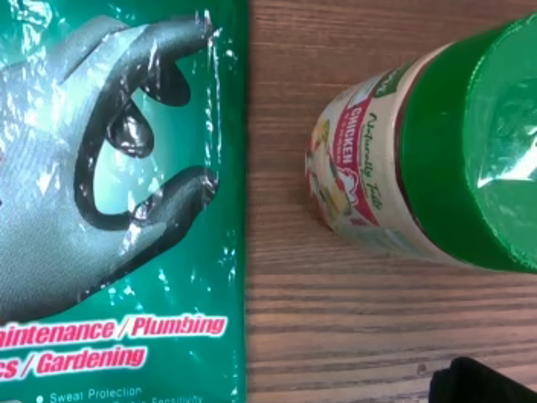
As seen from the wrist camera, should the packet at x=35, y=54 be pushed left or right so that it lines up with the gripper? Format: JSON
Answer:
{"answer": "right"}
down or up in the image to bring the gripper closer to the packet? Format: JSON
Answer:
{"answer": "up"}
